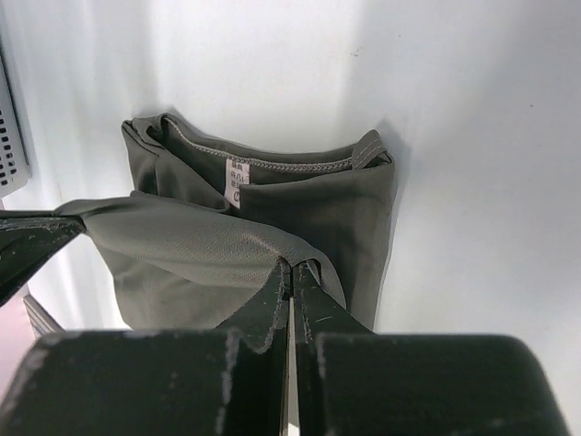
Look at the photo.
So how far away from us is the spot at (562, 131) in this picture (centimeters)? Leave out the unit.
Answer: 12.9
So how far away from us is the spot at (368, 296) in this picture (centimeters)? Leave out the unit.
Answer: 19.7
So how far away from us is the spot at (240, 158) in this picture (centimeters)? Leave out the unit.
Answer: 23.1
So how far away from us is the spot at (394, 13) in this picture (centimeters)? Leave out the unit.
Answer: 15.1
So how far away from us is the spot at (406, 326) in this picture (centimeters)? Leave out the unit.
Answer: 19.7
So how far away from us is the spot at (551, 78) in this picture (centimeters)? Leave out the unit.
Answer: 12.6
